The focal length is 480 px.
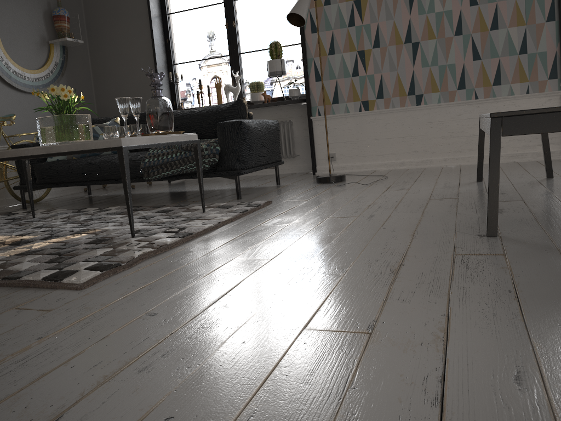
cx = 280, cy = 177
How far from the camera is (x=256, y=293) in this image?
142 centimetres

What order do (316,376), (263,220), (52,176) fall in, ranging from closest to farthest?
(316,376)
(263,220)
(52,176)

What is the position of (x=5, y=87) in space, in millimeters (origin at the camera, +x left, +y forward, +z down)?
(2741, 4835, -891)

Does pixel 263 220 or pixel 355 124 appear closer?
pixel 263 220

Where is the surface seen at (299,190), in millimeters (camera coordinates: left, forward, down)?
(-152, 3785, 102)

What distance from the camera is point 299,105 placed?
5.36 m

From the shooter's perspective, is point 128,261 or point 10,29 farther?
point 10,29

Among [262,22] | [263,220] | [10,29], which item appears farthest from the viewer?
[262,22]

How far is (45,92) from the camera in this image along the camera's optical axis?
2.99m

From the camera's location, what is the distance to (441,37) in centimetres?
450

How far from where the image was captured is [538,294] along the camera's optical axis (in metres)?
1.20

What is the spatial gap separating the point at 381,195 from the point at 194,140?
1.22 meters

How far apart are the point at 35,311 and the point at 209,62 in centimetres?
3973

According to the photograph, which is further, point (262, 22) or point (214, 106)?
point (262, 22)

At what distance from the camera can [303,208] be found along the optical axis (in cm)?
289

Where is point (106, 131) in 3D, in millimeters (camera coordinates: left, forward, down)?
(998, 2782, -264)

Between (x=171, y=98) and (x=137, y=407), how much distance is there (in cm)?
525

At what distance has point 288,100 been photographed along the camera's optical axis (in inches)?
209

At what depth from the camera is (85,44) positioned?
232 inches

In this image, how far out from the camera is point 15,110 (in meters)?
4.92

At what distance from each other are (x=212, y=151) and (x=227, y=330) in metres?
2.50

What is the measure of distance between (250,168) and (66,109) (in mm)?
1380

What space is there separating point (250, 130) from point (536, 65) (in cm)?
263
